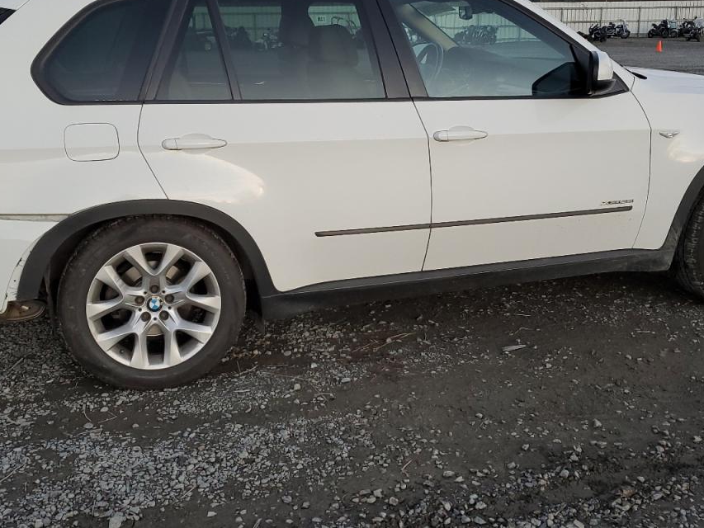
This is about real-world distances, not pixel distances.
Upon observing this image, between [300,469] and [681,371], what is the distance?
6.19 feet

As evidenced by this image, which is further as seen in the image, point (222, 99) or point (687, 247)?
point (687, 247)

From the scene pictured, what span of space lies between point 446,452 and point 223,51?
1.92 metres

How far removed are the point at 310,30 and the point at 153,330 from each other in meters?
1.53

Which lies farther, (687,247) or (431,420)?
(687,247)

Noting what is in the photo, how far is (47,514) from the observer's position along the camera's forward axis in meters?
2.65

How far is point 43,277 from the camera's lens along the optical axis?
3.30m

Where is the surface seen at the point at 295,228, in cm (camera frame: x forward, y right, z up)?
(346, -25, 16)

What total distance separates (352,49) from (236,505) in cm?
202

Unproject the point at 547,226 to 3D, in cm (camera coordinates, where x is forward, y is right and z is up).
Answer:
(384, 95, 19)

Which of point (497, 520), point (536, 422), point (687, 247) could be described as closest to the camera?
point (497, 520)

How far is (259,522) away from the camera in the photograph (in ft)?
8.62

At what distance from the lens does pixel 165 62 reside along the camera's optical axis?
3.29m

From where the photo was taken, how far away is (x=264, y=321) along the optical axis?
151 inches

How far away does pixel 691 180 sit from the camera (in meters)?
4.04

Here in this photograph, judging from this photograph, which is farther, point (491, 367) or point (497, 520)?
point (491, 367)

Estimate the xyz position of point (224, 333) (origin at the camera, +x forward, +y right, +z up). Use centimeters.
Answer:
(352, -58, -31)

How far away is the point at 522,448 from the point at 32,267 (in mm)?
2095

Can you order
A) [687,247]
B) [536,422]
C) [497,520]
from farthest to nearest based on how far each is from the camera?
[687,247]
[536,422]
[497,520]

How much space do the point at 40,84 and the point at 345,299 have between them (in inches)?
64.4

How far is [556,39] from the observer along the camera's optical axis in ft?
12.5

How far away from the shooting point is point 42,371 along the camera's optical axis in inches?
144

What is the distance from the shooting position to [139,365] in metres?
3.44
